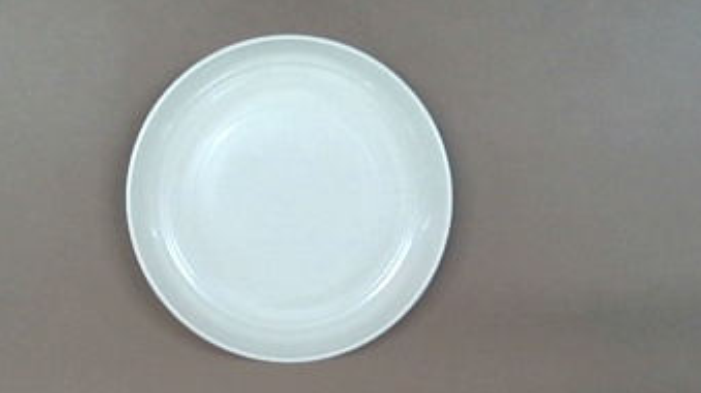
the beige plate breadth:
199 mm
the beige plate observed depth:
505 mm
